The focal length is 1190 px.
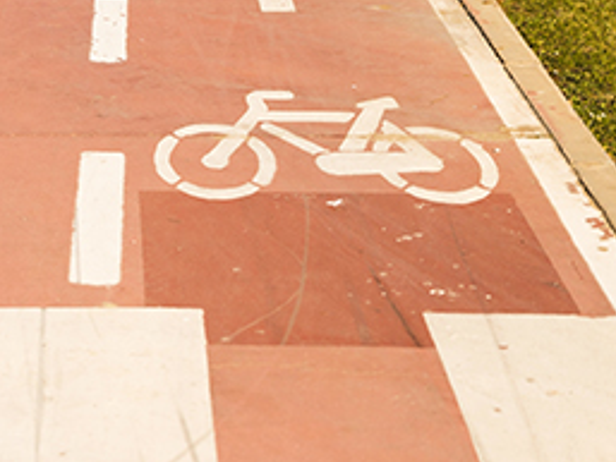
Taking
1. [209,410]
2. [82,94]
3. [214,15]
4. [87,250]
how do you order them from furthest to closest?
1. [214,15]
2. [82,94]
3. [87,250]
4. [209,410]

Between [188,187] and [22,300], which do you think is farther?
[188,187]

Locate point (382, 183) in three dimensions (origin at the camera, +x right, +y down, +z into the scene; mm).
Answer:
(369, -242, 6323)

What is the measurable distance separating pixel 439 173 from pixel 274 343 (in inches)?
73.1

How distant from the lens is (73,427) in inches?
173

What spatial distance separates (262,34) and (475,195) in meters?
2.42

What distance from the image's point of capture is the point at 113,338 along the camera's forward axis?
490 cm

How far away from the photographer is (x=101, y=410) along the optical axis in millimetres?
4495

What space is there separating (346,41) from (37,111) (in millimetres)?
2310

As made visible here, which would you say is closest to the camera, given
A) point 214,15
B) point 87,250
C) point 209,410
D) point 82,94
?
point 209,410

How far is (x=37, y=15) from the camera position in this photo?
26.6 ft

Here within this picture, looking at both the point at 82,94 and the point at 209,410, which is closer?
the point at 209,410

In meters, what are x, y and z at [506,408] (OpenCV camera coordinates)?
(0.76, 0.70, 4.80)

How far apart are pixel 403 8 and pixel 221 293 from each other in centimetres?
407

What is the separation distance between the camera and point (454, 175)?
6.46 metres

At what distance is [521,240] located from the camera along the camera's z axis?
5.94 m

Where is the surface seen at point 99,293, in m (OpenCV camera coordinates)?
(-0.91, 0.27, 5.18)

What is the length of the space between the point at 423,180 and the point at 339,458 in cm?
229

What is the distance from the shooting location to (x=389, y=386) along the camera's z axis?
15.9 ft

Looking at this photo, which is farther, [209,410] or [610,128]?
[610,128]

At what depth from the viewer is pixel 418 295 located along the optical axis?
5.42 meters

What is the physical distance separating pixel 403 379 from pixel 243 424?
2.40ft

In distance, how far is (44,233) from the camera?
558 cm
